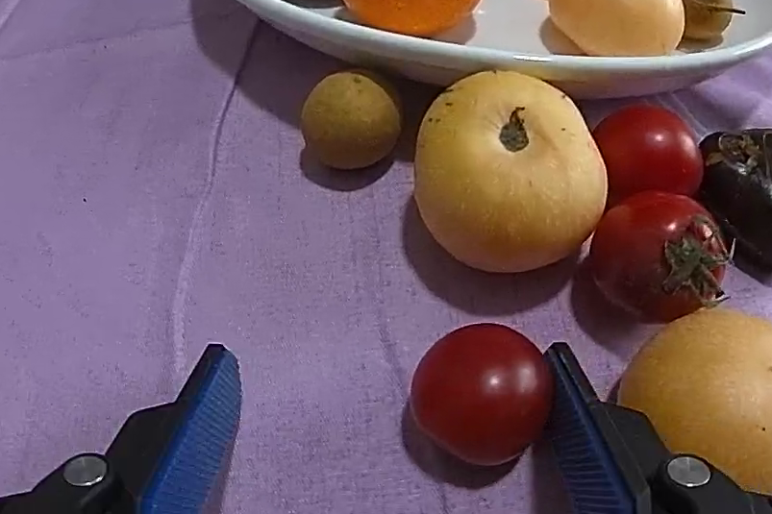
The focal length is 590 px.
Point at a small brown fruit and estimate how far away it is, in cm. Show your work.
Position in the image: (351, 132)
Opposite edges: (300, 120), (404, 120)
Apparent size = 404 - 300 = 104 px
Physical size ≈ 2.7 cm
Depth = focal length · physical size / apparent size = 590 · 2.7 / 104 = 15.3 cm
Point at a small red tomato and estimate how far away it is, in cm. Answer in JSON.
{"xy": [483, 393], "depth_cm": 10.2}
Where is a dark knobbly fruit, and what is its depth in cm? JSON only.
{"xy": [769, 199], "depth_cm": 12.8}
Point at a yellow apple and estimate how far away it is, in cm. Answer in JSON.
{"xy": [510, 184], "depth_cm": 11.9}
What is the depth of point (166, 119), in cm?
18.1
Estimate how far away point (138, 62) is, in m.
0.201
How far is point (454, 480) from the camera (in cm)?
11.1
